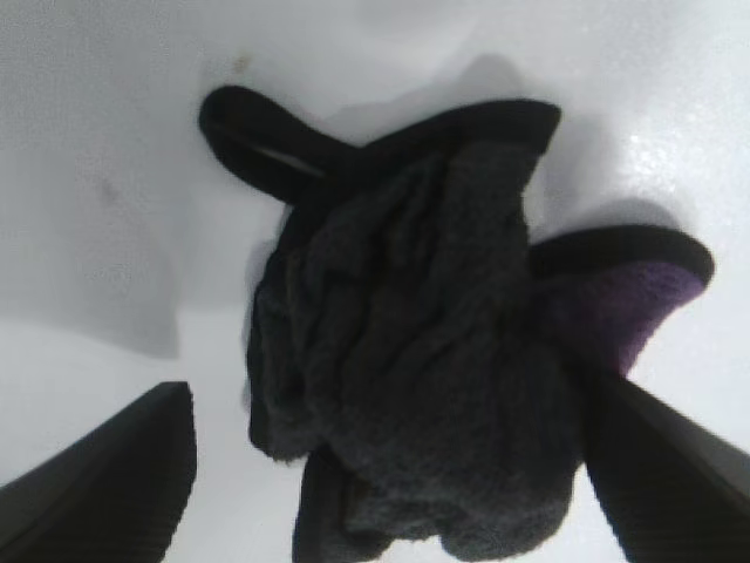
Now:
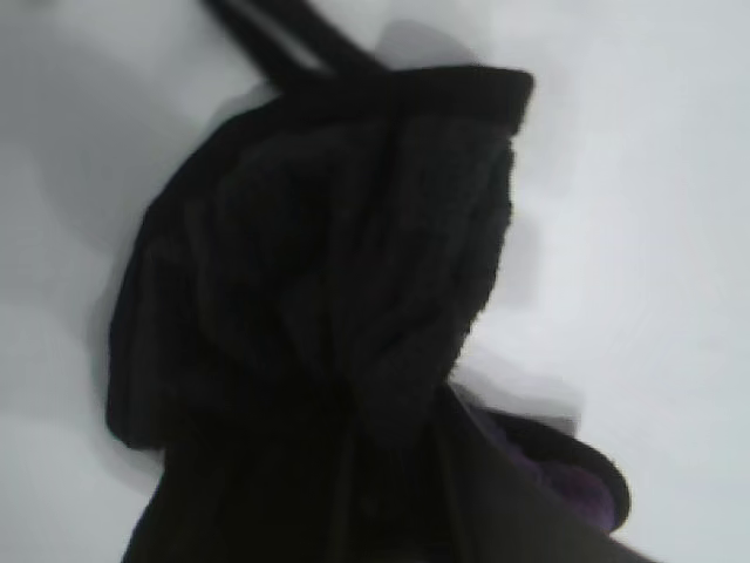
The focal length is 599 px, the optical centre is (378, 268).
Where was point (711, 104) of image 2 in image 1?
out of view
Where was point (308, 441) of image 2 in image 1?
on the gripper
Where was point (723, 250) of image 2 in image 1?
out of view
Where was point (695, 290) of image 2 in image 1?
out of view
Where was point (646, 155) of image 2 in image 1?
out of view
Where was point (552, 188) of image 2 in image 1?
out of view
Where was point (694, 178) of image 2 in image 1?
out of view
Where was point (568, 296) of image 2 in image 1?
out of view
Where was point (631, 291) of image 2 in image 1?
out of view
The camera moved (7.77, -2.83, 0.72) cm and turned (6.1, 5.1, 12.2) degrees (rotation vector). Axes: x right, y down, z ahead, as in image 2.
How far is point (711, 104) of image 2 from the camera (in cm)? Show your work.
Match in image 1: out of view, so can't triangulate
Estimated depth ≈ 14.4 cm
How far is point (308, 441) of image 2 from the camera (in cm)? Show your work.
Match in image 1: it moves with the camera, so can't triangulate
Estimated depth ≈ 9.2 cm
